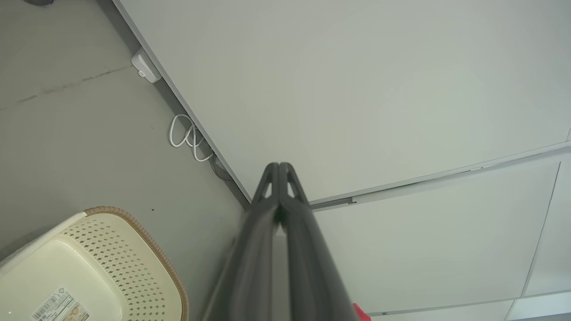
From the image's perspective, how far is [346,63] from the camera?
61.8 cm

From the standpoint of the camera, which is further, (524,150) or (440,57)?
(524,150)

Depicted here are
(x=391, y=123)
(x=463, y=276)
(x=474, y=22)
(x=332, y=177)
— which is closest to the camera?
(x=474, y=22)

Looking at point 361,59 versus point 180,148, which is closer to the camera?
point 361,59

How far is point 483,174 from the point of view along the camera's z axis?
0.781 metres

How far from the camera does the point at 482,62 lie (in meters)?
0.582

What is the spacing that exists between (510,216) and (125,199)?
1.398 metres

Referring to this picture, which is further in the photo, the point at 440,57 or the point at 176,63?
the point at 176,63

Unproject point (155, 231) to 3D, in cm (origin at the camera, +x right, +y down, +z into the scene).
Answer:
(-34.9, 21.0, 57.3)

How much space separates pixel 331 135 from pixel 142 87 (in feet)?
2.062

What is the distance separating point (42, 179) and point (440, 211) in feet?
4.057

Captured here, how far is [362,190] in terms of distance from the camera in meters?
0.886

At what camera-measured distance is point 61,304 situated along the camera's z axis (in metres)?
0.346

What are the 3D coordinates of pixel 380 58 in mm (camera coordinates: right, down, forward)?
(267, -266, 603)

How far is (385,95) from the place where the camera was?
2.170ft

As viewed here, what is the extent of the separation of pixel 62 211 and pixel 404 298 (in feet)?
5.570

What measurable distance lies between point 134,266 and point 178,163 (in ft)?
1.203

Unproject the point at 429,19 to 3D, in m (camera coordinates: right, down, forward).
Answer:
(0.369, -0.342, 0.540)

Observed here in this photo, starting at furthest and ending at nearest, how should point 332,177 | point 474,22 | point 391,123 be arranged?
point 332,177
point 391,123
point 474,22

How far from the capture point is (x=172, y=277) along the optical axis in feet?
1.364

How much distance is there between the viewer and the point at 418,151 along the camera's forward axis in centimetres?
76.3

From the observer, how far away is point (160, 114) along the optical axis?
71.0 centimetres

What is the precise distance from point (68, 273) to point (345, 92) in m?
0.766
